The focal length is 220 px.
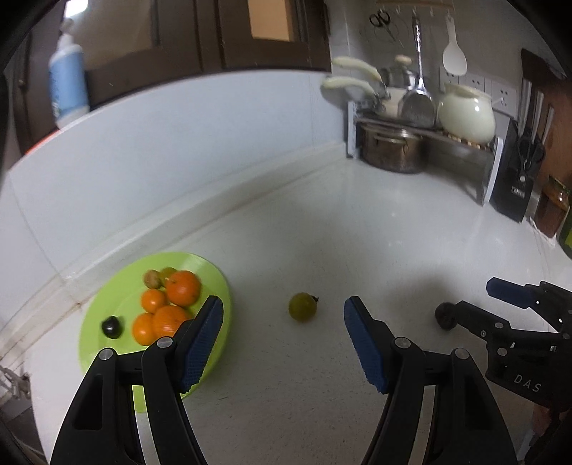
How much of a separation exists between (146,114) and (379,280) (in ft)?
1.246

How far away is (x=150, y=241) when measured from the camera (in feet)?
0.993

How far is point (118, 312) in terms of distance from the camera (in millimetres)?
219

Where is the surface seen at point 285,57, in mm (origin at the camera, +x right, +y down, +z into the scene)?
(5, -433, 382)

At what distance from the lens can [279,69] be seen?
39.0 centimetres

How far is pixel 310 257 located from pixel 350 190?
8.30 inches

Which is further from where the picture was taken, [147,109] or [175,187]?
[175,187]

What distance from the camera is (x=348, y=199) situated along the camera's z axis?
15.40 inches

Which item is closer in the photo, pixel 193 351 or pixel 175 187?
pixel 193 351

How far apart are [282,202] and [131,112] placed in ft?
0.994

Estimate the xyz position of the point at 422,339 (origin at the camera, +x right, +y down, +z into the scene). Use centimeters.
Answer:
(14.0, 9.7, 17.2)

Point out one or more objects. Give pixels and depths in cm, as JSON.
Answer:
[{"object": "green fruit", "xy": [302, 307], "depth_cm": 20.0}, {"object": "small dark fruit", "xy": [112, 326], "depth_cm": 18.2}, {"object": "white bench", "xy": [375, 222], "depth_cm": 32.9}]

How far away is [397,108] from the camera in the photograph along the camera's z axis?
0.394 metres

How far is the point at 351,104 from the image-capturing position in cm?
46.0

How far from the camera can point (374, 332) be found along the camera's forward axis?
0.080 m

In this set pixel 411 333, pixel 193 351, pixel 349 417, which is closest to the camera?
pixel 193 351

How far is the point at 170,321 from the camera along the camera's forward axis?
0.176 meters

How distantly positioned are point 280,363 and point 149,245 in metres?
0.267
